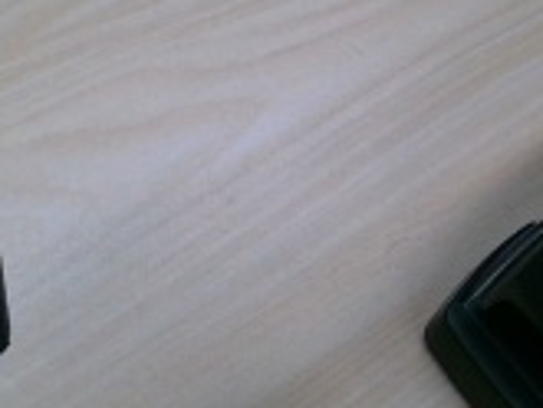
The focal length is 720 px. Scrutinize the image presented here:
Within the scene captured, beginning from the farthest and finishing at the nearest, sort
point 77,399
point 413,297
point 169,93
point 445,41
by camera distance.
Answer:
point 445,41, point 169,93, point 413,297, point 77,399

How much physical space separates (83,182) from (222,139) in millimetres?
41

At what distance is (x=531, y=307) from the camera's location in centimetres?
16.5

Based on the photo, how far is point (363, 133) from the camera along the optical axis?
21.7cm

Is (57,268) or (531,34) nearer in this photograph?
(57,268)

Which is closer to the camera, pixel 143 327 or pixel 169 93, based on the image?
pixel 143 327

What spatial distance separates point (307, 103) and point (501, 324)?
8.8cm

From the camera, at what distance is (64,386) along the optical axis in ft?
0.572

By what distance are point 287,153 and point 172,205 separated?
0.123 feet

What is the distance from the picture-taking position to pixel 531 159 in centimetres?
22.0

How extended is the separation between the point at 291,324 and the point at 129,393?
1.73 inches

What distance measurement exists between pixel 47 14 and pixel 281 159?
8.6cm

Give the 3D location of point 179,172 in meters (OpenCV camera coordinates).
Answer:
(-0.026, -0.009, 0.204)

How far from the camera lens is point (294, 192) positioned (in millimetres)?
205

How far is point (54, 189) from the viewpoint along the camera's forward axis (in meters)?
0.197

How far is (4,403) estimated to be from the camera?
17.1 cm

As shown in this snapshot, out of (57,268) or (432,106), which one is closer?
(57,268)

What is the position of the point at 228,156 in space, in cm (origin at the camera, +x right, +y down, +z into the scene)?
(-1.2, -1.4, 20.8)

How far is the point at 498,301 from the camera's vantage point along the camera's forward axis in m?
0.172

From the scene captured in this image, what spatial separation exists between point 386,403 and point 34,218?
0.104 meters

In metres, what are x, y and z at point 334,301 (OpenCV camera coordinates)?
(0.017, 0.026, 0.192)

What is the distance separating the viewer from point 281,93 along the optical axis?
0.220 m

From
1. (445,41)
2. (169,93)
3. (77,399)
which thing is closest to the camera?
(77,399)
